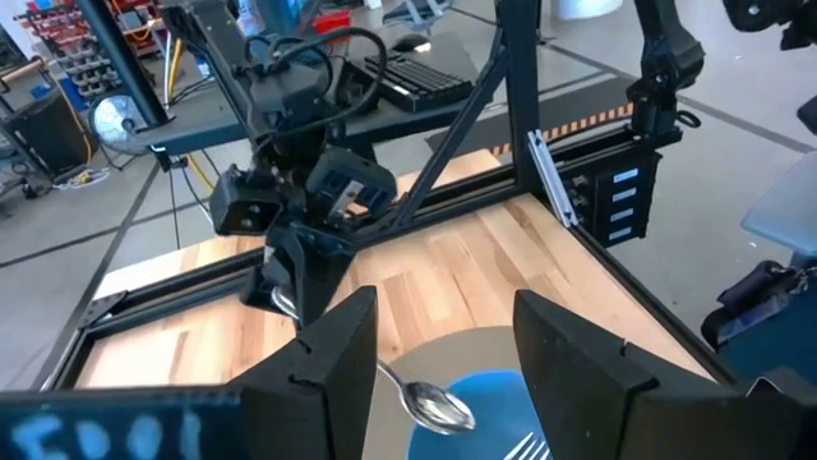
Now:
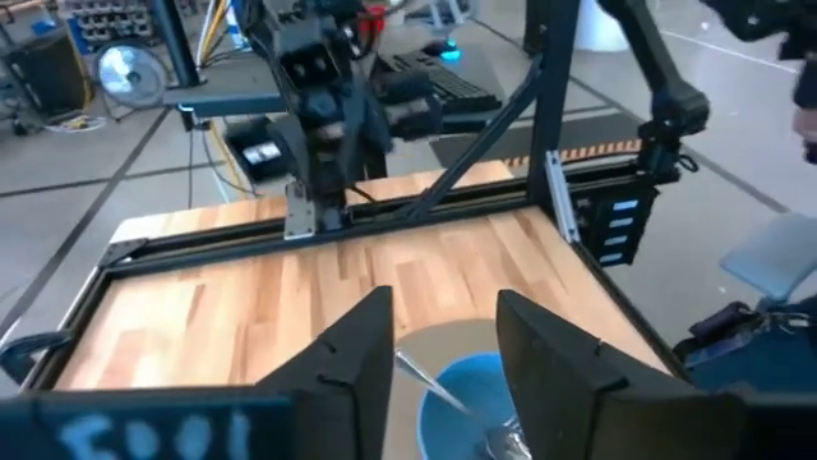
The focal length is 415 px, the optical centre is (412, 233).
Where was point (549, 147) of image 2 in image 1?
[530, 128]
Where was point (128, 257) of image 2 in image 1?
[108, 314]
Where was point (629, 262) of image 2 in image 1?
[642, 235]
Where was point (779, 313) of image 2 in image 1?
[815, 268]
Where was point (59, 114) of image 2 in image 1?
[65, 172]
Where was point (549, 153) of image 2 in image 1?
[531, 135]
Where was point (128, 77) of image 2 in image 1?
[123, 125]
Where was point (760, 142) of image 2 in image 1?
[770, 82]
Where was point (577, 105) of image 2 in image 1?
[569, 77]
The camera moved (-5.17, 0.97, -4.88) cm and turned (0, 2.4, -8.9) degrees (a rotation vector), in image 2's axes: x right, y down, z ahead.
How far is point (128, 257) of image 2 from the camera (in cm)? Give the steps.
Match in image 1: (108, 314)
Lens distortion: small
Without the rotation = (108, 314) rotated by (0, -2.4, 8.9) degrees = (71, 266)
Parallax in x = 71 - 128 = -57 px
Pixels from centre = 71 - 412 = -341 px
Depth = (focal length * move right - pixels from centre * move ahead) / parallax = (415 * (-5.17) - (-341) * (-4.88)) / (-57) = (-2145.55 - 1664.08) / (-57) = -3809.63 / (-57) = 66.8 cm
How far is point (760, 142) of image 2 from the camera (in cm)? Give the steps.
Match in image 1: (770, 82)
Lens distortion: small
Without the rotation = (770, 82) rotated by (0, -2.4, 8.9) degrees = (759, 141)
Parallax in x = 759 - 760 = -1 px, too small to triangulate
Estimated depth: about 255.8 cm
